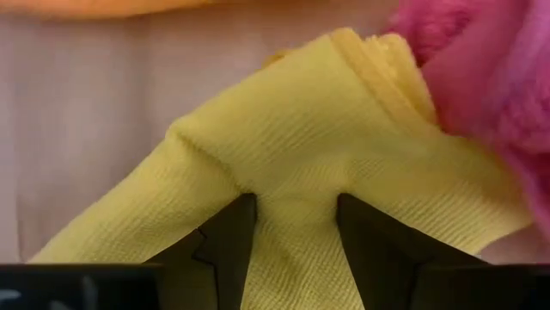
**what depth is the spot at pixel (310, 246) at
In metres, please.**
0.103 meters

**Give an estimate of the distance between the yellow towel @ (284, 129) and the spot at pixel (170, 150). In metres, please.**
0.037 meters

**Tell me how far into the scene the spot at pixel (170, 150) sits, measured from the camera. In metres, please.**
0.089 meters

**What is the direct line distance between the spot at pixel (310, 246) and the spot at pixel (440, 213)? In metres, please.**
0.047 meters

